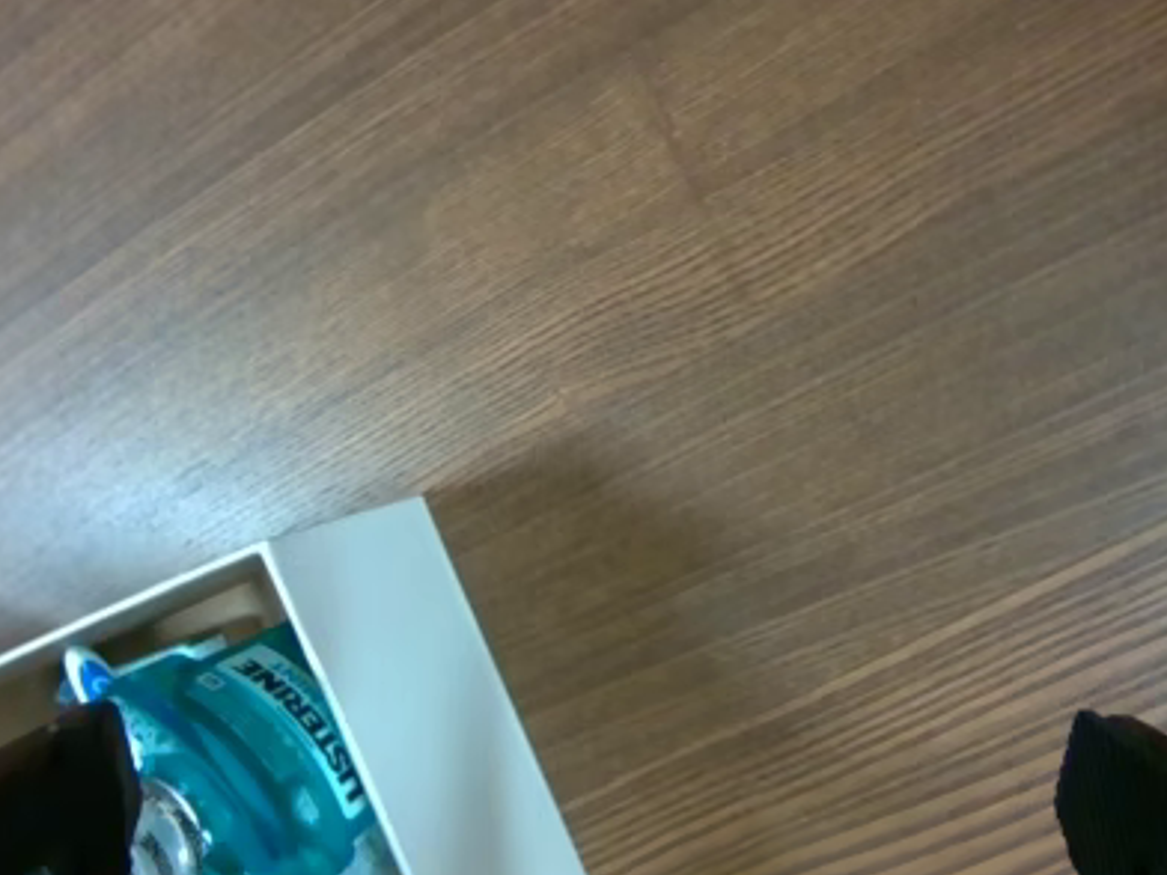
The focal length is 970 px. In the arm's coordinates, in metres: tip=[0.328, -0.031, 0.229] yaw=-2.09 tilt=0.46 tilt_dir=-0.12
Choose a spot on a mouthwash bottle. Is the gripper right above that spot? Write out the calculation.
Mouthwash bottle: at (257, 816)
Spot straight below the gripper: (758, 494)
Gap right in the image ≈ -0.111 m
Gap up in the image ≈ -0.068 m
Image right, in the arm's axes = (cos(yaw), sin(yaw)) = (cos(-2.09), sin(-2.09)) = (-0.496, -0.868)
Image up, in the arm's axes = (-sin(yaw), cos(yaw)) = (0.868, -0.496)
Move = gap right × image right + gap up × image up = -0.111 × (-0.496, -0.868) + (-0.068) × (0.868, -0.496) = (-0.004, 0.130) m
New position = tip + move = (0.328, -0.031) + (-0.004, 0.130) = (0.324, 0.099) m
Distance to move = √((-0.004)² + 0.130²) = 0.130 m
Lined up (within 0.02 m)? 0.130 ≥ 0.02, so no
